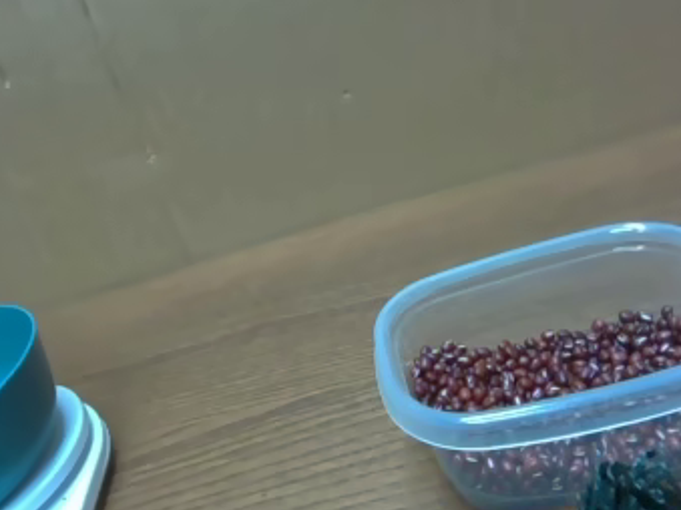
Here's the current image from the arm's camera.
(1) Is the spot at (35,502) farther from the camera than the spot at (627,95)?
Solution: nope
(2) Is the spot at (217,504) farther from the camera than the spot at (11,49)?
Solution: nope
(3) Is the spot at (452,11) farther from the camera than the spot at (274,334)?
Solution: yep
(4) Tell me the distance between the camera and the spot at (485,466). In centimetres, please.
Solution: 27.1 centimetres
